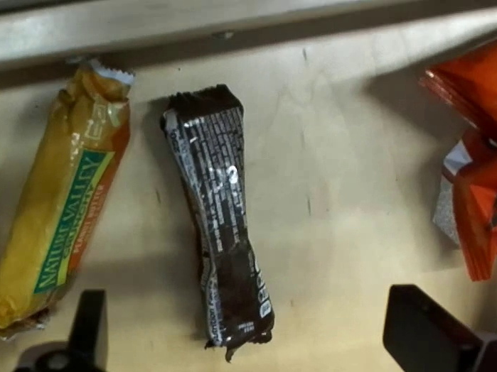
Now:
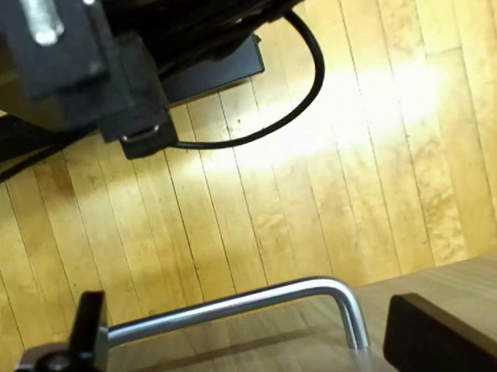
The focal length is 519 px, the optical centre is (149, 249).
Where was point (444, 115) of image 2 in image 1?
out of view
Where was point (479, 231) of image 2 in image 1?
hidden
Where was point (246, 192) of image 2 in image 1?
hidden
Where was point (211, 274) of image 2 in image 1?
hidden
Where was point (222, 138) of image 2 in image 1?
out of view
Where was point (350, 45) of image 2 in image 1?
out of view
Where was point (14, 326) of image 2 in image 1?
out of view
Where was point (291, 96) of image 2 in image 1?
out of view
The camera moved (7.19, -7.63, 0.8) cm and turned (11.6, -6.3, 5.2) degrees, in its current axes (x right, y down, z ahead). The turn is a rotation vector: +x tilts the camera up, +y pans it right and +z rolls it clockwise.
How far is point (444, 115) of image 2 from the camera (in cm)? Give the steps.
In image 1: out of view, so can't triangulate
Depth by eye ≈ 88.1 cm
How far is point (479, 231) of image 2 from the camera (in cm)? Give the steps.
In image 1: hidden, so can't triangulate
Depth by eye ≈ 90.3 cm
